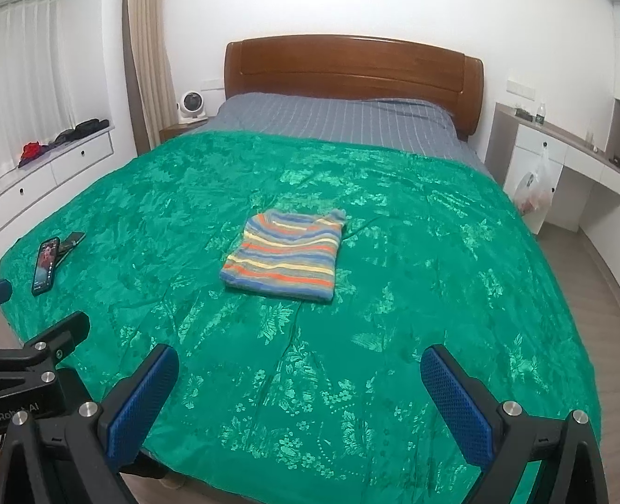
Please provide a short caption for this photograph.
Folded striped cloth on a bed
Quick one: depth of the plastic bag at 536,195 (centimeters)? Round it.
From the lens, the plastic bag at 536,195 is about 126 cm away.
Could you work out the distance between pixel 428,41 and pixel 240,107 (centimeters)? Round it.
The straight-line distance between pixel 428,41 and pixel 240,107 is 129 cm.
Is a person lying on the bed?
No, nobody is lying on the bed.
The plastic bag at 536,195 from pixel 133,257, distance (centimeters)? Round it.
The estimated distance from pixel 133,257 to the plastic bag at 536,195 is 188 cm.
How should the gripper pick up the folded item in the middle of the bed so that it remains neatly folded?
It should grasp all the layers together gently and lift the item slowly while keeping it level.
